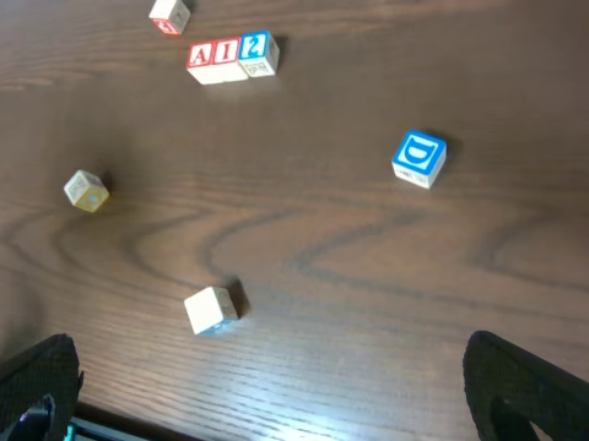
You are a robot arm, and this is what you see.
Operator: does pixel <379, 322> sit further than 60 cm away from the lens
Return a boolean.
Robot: false
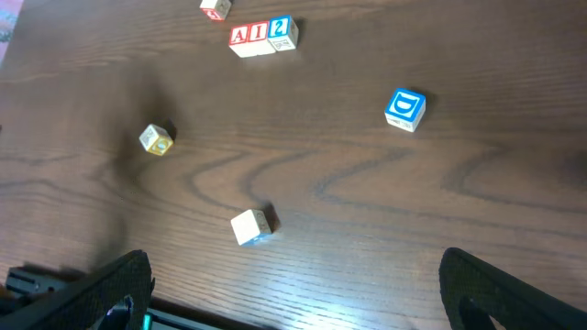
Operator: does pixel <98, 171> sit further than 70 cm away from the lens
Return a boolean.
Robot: false
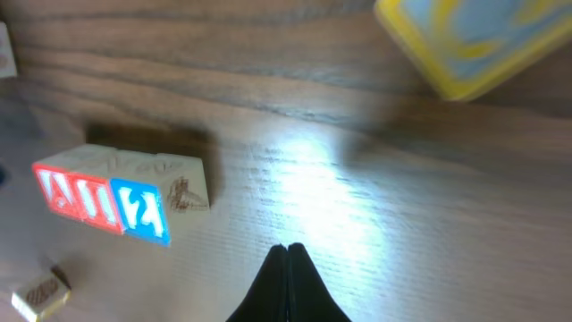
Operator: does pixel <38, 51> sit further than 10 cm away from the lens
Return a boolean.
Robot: true
